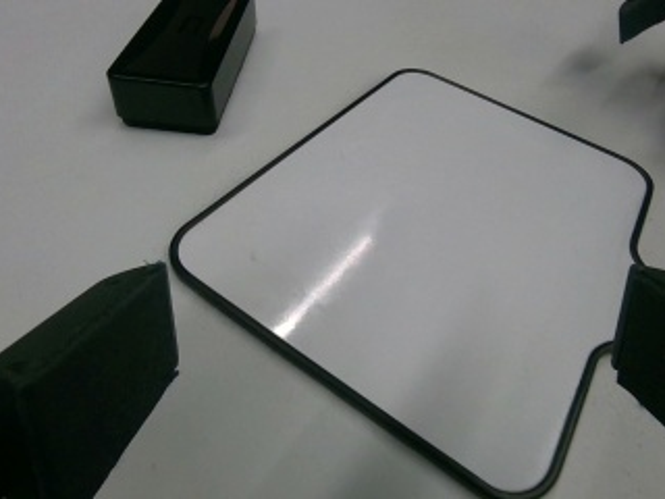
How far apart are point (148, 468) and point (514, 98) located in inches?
11.04

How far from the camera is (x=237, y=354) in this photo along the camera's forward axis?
159 millimetres

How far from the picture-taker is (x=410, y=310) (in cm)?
17.3

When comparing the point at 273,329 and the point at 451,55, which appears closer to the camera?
the point at 273,329

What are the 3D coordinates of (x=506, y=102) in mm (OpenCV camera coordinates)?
(111, -94, 283)

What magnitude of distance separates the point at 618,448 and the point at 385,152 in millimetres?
162

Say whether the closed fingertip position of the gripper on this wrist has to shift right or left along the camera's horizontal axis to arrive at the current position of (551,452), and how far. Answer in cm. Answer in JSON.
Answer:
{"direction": "right", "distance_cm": 5.6}

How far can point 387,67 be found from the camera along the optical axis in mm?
297

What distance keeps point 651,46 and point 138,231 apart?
41.1cm

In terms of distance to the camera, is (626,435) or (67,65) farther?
(67,65)

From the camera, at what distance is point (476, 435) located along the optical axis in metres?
0.144

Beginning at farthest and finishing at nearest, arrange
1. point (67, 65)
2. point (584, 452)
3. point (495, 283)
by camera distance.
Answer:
point (67, 65), point (495, 283), point (584, 452)

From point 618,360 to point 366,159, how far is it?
166 mm

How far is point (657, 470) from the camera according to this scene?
0.143 m

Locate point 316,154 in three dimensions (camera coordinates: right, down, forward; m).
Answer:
(-0.008, -0.048, 0.229)

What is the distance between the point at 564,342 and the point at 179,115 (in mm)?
203

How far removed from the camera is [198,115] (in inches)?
8.93

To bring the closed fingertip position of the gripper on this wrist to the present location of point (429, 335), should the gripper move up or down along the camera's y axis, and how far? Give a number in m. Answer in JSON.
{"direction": "down", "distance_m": 0.025}

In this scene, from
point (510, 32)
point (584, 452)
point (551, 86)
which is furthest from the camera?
point (510, 32)

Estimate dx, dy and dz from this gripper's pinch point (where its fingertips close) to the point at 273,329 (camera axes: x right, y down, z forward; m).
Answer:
(-0.036, 0.021, 0.051)

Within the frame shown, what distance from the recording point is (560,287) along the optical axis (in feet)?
0.608

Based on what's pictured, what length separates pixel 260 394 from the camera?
0.494 ft

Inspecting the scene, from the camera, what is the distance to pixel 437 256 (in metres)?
0.191

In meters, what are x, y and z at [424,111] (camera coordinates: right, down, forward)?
(0.054, -0.081, 0.262)

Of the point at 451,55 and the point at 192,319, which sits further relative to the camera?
the point at 451,55

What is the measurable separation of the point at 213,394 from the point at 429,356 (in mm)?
75

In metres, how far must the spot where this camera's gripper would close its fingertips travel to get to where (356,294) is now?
0.064
